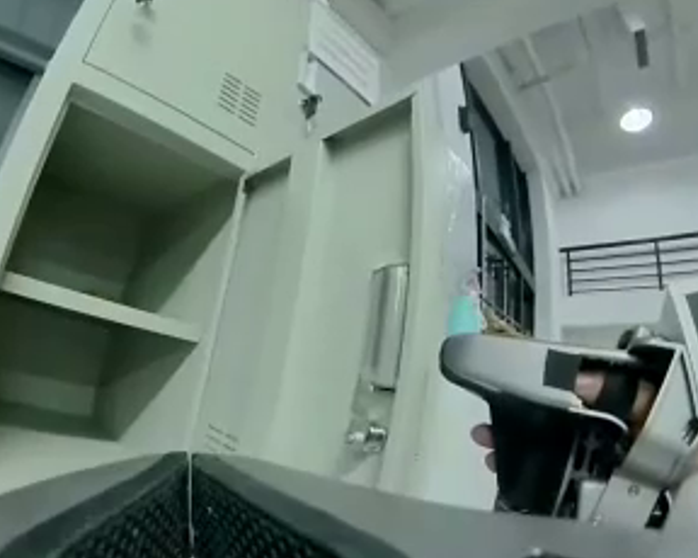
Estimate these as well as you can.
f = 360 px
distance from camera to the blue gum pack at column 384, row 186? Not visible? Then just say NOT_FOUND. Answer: NOT_FOUND
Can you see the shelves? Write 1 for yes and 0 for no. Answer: 1
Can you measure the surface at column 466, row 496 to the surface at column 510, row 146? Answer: Around 592.4 centimetres.
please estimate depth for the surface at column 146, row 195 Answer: Estimated at 56.2 centimetres.
